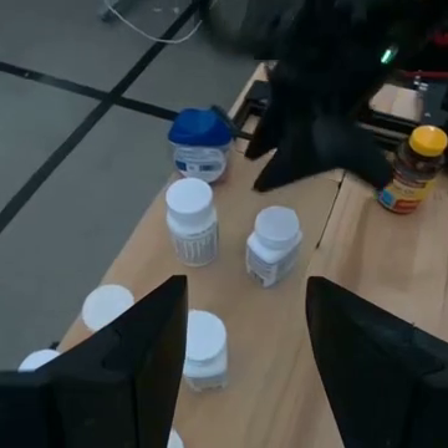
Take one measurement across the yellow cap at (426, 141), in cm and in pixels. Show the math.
Actual span: about 5.0 cm
Edge pixels: (408, 141), (447, 141)
Span in the image = 447 - 408 = 39 px
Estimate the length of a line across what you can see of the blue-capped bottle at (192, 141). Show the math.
Actual span: about 6.7 cm
Edge pixels: (169, 137), (228, 149)
Span in the image = sqrt((228 - 169)^2 + (149 - 137)^2) = 60 px
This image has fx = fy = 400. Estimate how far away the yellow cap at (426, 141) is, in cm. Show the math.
Depth = focal length * actual span / span in the image = 400 * 5.0 / 39 = 51.3 cm
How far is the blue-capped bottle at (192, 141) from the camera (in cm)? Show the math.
Depth = focal length * actual span / span in the image = 400 * 6.7 / 60 = 44.7 cm
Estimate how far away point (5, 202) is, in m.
1.710
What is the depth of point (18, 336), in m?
1.367
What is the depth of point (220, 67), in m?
2.247
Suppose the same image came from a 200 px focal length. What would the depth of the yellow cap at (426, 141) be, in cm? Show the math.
Depth = focal length * actual span / span in the image = 200 * 5.0 / 39 = 25.6 cm
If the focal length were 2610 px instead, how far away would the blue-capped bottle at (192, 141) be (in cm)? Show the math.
Depth = focal length * actual span / span in the image = 2610 * 6.7 / 60 = 291.4 cm
